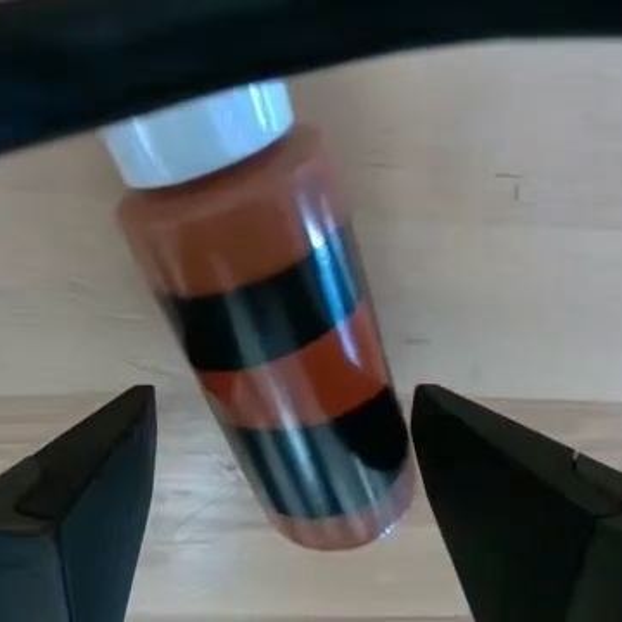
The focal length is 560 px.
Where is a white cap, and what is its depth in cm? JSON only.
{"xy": [177, 144], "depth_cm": 7.9}
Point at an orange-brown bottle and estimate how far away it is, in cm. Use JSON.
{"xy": [235, 209], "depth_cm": 7.8}
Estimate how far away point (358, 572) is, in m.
0.168
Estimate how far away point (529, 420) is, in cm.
13.9
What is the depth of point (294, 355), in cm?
8.5
